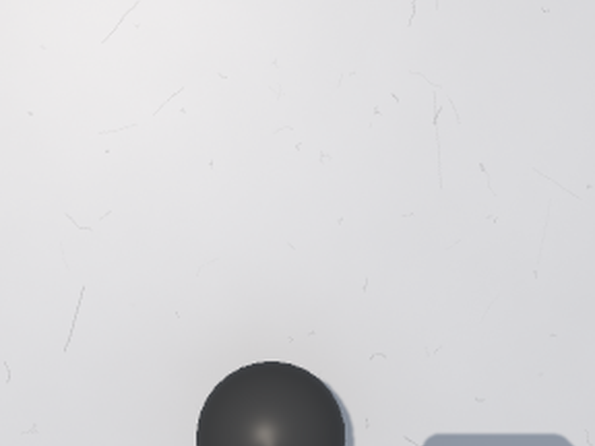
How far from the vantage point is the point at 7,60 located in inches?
10.82

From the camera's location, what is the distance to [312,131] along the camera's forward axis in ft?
0.92

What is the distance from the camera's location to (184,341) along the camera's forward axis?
0.919 feet

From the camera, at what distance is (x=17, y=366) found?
27.8 cm

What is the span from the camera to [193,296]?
28.0 cm

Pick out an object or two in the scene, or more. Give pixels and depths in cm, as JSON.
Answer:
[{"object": "ball", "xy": [271, 436], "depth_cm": 24.3}]

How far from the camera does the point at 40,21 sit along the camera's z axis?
0.902 feet

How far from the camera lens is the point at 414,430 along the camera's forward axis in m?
0.28
